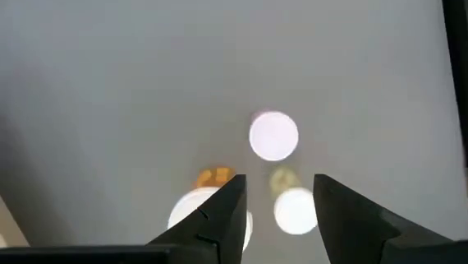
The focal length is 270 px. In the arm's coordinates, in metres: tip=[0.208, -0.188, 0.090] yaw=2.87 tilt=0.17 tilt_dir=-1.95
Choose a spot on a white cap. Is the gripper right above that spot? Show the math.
White cap: pixel (274, 133)
Spot straight below the gripper: (279, 166)
Offset right in the image ≈ -0.003 m
Offset up in the image ≈ 0.017 m
Image right, in the arm's axes = (cos(yaw), sin(yaw)) = (cos(2.87), sin(2.87)) = (-0.963, 0.268)
Image up, in the arm's axes = (-sin(yaw), cos(yaw)) = (-0.268, -0.963)
Move = offset right * image right + offset up * image up = -0.003 * (-0.963, 0.268) + 0.017 * (-0.268, -0.963) = (-0.002, -0.017) m
New position = tip + move = (0.208, -0.188) + (-0.002, -0.017) = (0.206, -0.205) m
Distance to move = sqrt((-0.002)^2 + (-0.017)^2) = 0.017 m
Lined up (within 0.02 m)? 0.017 < 0.02, so yes
